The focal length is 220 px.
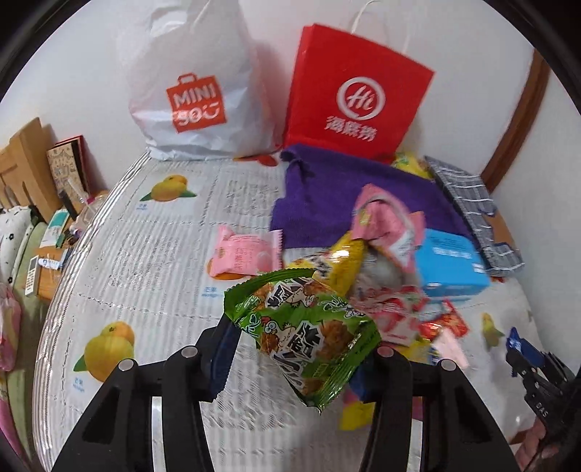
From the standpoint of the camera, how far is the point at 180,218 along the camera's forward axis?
0.852 ft

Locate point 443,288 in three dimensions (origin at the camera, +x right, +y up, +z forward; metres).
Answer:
(0.174, -0.040, 0.201)

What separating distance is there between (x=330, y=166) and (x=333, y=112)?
10.5 cm

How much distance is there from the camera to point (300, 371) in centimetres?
8.4

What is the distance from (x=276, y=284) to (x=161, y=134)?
0.352 m

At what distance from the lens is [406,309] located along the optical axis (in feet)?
0.576

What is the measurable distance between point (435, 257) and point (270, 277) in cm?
20.2

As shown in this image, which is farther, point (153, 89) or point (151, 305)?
point (153, 89)

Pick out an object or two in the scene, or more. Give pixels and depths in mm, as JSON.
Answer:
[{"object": "red paper bag", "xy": [356, 94], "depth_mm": 302}, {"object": "green chicken-snack packet", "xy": [301, 334], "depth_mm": 86}, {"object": "white Miniso plastic bag", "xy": [189, 90], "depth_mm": 249}]

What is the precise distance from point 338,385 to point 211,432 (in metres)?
0.126

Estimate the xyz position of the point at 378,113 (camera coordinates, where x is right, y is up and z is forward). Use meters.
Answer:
(0.168, 0.253, 0.326)

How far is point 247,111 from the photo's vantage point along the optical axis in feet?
0.980

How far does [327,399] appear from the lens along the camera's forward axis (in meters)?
0.080

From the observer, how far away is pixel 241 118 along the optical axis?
0.303 metres

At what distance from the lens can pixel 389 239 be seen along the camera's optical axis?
19.6 centimetres

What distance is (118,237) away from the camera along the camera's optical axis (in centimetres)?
22.2

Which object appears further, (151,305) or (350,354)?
(151,305)

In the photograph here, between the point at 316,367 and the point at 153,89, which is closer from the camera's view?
the point at 316,367
